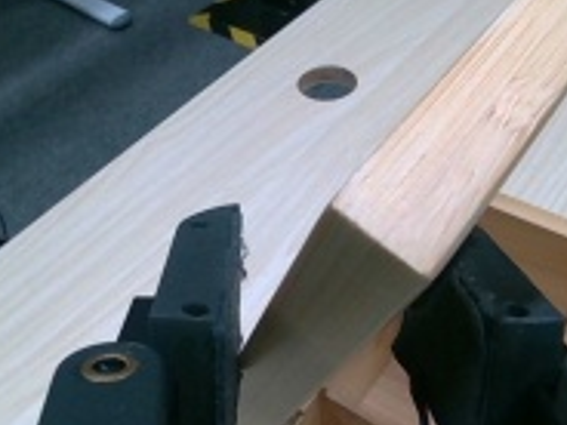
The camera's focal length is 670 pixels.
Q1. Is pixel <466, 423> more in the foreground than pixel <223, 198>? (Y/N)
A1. Y

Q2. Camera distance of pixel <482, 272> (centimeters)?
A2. 8.7cm

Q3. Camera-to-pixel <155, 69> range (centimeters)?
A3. 179.4cm

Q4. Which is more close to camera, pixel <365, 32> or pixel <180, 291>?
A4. pixel <180, 291>

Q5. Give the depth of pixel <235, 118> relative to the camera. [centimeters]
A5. 55.3cm

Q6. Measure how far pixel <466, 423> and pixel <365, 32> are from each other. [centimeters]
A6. 58.5cm

